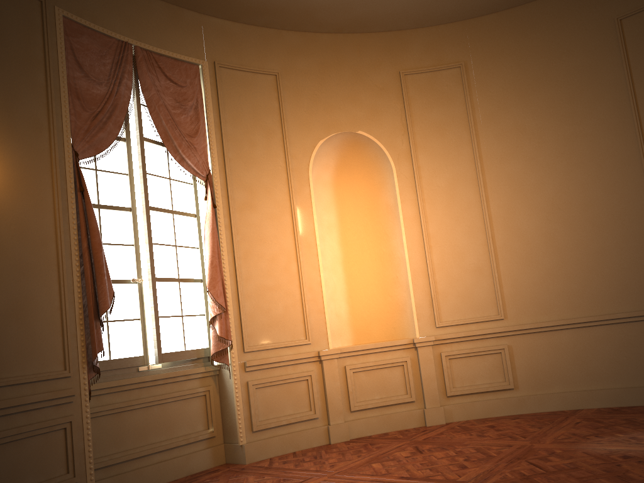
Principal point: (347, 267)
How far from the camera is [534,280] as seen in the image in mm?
5741

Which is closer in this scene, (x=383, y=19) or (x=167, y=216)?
(x=167, y=216)

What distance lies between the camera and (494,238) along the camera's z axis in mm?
5868

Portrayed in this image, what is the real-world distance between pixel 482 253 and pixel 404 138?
4.90 feet

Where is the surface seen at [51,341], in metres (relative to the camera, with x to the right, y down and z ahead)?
(-2.01, 0.50, 3.78)

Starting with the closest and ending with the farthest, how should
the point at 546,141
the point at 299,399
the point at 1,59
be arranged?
the point at 1,59
the point at 299,399
the point at 546,141

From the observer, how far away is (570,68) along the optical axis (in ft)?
18.9

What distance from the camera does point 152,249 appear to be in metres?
4.73

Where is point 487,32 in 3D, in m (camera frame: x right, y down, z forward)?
(1.52, -2.56, 6.07)

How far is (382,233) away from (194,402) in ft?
8.72

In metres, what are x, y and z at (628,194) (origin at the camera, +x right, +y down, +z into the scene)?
(2.74, -0.71, 5.43)

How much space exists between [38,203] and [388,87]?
12.3 ft

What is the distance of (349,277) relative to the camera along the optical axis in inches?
244

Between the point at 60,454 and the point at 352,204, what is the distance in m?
3.81

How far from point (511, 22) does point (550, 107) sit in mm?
1057

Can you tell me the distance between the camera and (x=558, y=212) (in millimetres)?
5718

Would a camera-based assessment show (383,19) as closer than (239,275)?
No

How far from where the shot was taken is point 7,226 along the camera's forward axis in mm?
3603

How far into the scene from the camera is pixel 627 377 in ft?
17.6

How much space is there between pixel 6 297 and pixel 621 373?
5226mm

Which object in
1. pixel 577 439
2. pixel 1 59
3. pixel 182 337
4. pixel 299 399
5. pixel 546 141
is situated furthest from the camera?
pixel 546 141

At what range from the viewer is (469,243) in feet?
19.3

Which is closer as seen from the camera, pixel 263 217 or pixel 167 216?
pixel 167 216
